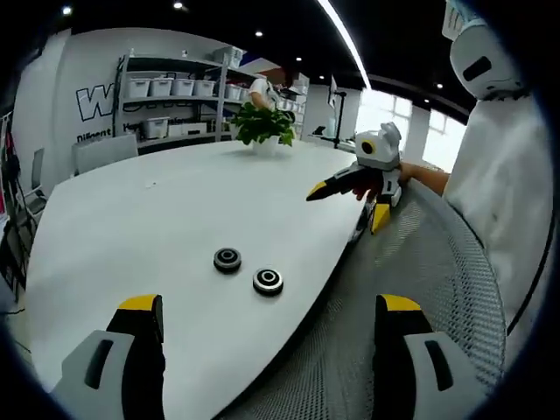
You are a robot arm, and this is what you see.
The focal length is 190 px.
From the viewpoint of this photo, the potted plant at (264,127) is 899 mm away.
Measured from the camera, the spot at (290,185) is 633 mm away.
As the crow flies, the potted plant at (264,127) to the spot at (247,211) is 643 mm.
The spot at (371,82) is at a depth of 3825 mm.
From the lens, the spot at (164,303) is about 194 mm away.
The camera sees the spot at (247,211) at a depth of 436 mm.
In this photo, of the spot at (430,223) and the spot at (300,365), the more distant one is the spot at (430,223).
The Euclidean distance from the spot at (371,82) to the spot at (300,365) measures 6010 mm.
